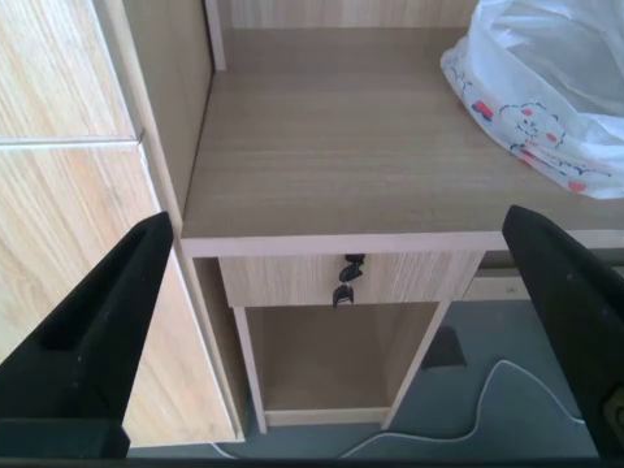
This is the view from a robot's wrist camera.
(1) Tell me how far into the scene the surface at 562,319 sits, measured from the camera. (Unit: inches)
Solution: 4.0 in.
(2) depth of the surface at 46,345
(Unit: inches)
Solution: 3.1 in.
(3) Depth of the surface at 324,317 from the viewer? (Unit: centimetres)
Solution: 100.4 cm.
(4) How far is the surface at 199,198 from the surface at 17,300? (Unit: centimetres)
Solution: 26.8 cm.
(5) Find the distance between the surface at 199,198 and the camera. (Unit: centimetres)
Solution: 45.6 cm.
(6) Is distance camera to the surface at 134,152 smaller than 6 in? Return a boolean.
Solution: False
